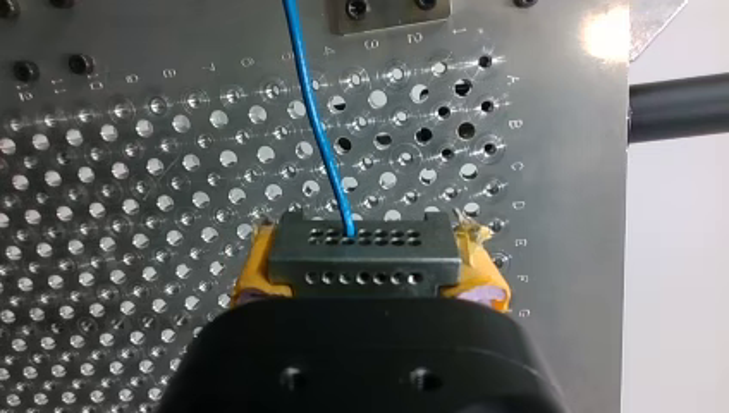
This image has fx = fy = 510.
depth difference (the black connector near (360, 255) farther than pixel (339, 377)): 4.3 cm
estimated 3D distance, the black connector near (360, 255) to the perforated table near (129, 172): 20.3 cm
3D distance between pixel (291, 119) and pixel (702, 35): 20.8 cm
measured depth of the perforated table near (129, 172): 27.4 cm
pixel (291, 119) camera distance: 25.5 cm
distance from camera to pixel (583, 283): 26.5 cm
dist pixel (107, 119) to pixel (583, 283): 25.9 cm
